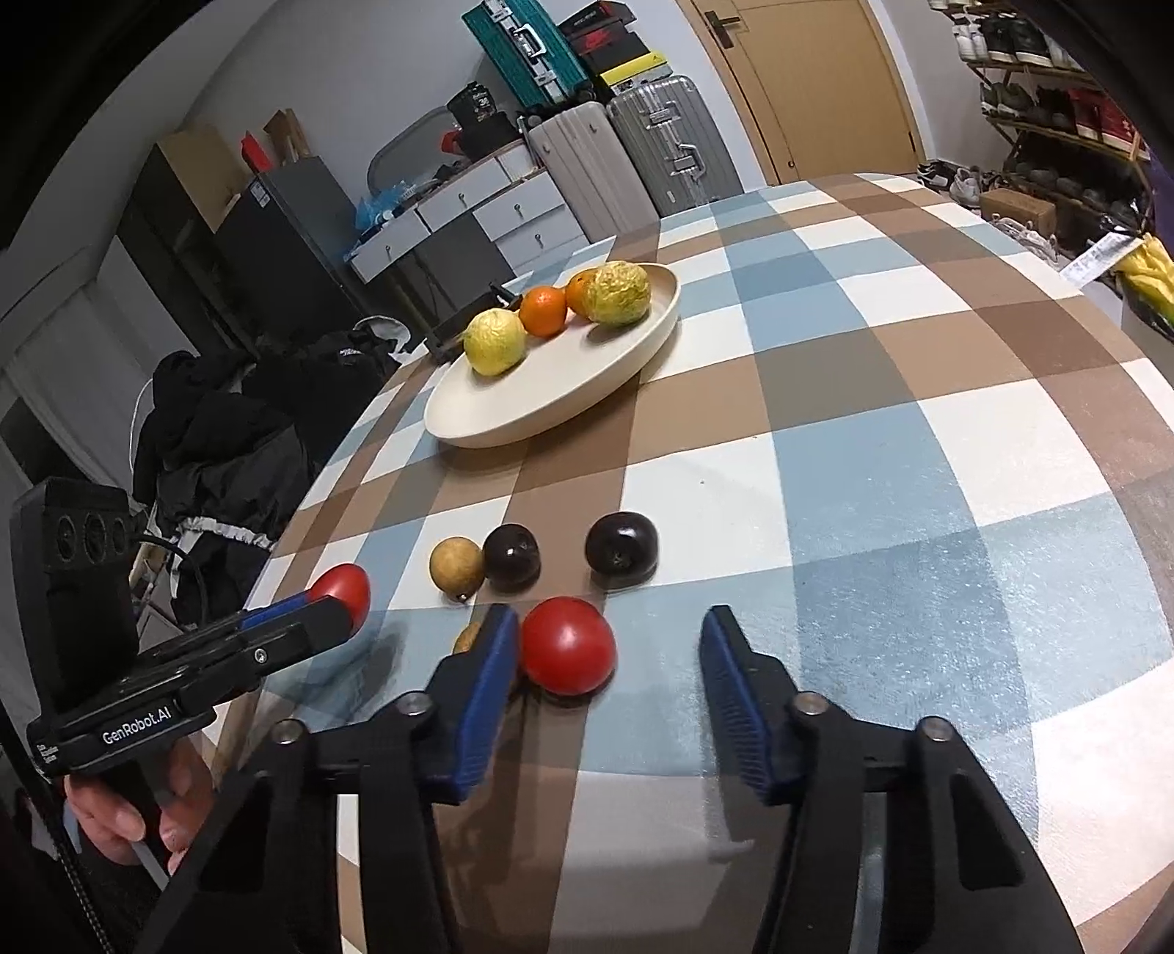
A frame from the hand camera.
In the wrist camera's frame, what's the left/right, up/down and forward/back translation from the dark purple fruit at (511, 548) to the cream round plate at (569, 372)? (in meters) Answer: Right: 0.011 m, then up: 0.104 m, then forward: 0.115 m
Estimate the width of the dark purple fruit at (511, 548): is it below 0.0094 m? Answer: No
